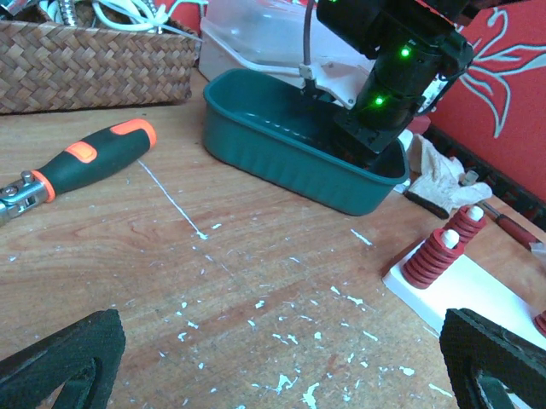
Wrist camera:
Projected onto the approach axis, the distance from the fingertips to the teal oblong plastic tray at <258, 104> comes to 413 mm.
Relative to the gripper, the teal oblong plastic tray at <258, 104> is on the left.
